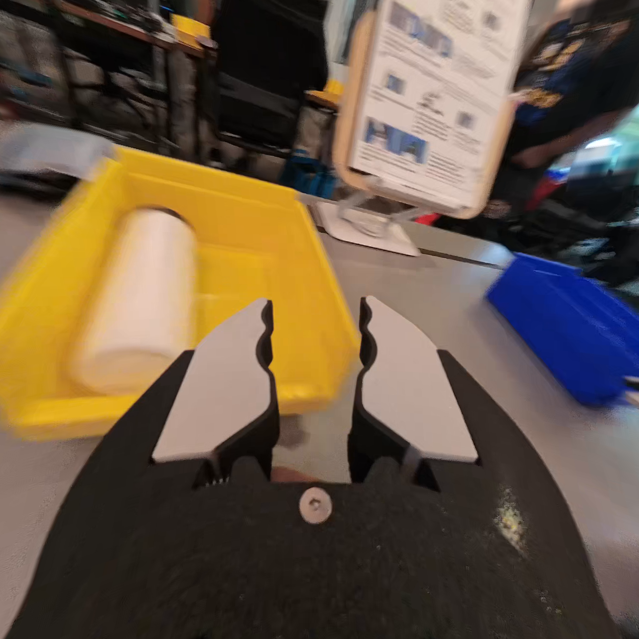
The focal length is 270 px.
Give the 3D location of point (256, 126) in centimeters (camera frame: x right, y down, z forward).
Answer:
(-35.7, -108.5, 150.8)

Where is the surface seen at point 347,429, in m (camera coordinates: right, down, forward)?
(0.028, 0.110, 0.268)

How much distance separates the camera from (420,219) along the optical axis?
2.089 metres

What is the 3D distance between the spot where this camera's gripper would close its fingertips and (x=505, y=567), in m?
0.116

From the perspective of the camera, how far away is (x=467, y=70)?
1.487 ft

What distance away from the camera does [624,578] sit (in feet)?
0.840

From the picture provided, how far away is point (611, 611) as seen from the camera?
232mm

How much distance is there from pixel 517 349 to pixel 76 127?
9.497 ft

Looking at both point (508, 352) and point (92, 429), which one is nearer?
point (92, 429)

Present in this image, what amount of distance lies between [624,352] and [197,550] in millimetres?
553

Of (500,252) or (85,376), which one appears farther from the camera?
(500,252)

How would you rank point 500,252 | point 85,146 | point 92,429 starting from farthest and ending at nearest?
point 500,252
point 85,146
point 92,429

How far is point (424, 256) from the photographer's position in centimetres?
63.1

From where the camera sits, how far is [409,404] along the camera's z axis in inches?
2.86

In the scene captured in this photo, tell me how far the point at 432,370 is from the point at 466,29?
633mm

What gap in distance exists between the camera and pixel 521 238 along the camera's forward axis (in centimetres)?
316.7

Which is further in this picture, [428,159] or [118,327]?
[428,159]

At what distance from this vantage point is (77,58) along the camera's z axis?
193.2cm

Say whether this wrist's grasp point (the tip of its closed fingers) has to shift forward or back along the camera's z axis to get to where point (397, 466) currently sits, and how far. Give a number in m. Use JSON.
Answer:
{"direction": "back", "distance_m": 0.085}

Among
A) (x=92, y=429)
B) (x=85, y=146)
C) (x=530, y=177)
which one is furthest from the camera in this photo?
(x=530, y=177)

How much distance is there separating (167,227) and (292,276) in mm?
144

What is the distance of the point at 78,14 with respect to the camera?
1.398 metres

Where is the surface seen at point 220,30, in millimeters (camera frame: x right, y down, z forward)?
(-441, -1285, 1193)

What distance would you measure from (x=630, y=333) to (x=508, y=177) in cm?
87.2

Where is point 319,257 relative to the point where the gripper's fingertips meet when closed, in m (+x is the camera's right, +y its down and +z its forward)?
(0.001, -0.056, 0.141)

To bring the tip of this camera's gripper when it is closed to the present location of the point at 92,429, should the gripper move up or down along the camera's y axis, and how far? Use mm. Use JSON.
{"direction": "down", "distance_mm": 79}

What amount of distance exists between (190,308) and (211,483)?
19.8 cm
